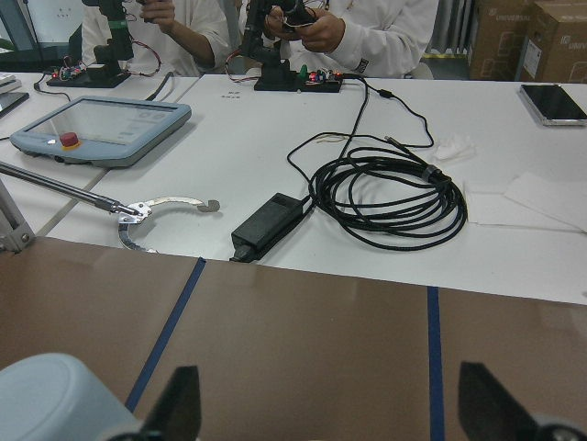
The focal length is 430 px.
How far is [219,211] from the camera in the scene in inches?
25.39

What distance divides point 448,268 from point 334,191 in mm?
207

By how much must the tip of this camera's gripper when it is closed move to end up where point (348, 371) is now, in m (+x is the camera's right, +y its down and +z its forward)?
(0.032, 0.067, 0.191)

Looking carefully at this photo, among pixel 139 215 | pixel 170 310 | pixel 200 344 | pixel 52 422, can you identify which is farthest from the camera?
pixel 139 215

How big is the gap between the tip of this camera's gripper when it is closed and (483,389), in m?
0.056

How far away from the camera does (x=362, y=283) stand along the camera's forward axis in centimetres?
42.1

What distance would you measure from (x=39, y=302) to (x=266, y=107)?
0.610m

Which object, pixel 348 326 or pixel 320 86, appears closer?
pixel 348 326

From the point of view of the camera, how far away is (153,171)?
2.441 feet

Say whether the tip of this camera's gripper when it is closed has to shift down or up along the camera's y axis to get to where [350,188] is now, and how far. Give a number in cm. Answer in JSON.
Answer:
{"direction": "up", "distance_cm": 10.5}

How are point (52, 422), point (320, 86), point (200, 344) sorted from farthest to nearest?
point (320, 86) → point (200, 344) → point (52, 422)

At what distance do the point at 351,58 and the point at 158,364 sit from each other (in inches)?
41.27

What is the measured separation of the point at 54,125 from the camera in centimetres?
84.1

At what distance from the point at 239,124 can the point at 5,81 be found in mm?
692

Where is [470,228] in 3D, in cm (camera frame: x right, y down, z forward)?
(23.7, 1.1, 58.0)

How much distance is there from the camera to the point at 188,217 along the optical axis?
0.640 meters

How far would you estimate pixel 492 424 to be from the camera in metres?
0.120

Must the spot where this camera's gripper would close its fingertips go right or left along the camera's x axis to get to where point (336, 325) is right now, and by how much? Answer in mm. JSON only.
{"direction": "right", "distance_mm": 25}

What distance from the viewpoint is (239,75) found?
1.051 meters

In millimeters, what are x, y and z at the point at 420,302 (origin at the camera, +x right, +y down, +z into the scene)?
(117, 77, 399)

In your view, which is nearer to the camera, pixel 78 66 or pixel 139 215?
pixel 139 215

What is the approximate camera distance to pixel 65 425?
170mm

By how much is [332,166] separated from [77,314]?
1.392 ft

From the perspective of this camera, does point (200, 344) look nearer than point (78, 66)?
Yes

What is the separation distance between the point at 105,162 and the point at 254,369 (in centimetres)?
52.6

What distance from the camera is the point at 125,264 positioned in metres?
0.462

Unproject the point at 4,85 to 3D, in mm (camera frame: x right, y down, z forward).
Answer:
(-739, -341, 1074)
